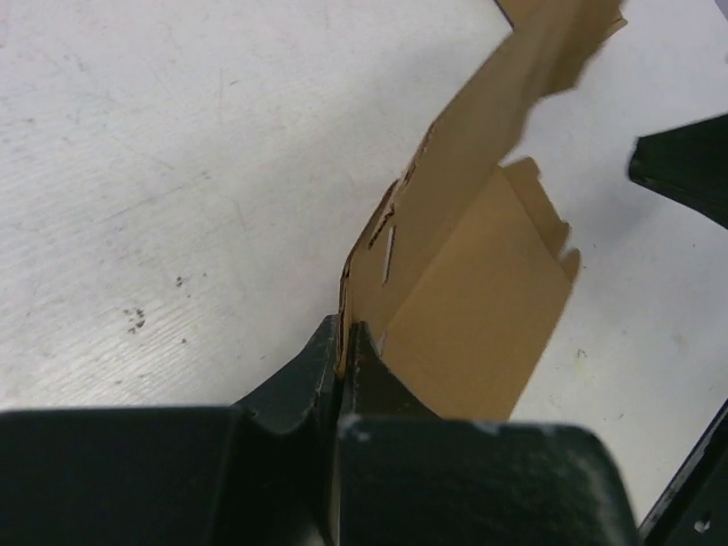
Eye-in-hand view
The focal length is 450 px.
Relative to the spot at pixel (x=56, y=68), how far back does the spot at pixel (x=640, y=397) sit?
~87 mm
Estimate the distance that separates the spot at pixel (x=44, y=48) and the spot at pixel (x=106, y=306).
~132 mm
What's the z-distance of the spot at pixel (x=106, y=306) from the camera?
~200 mm
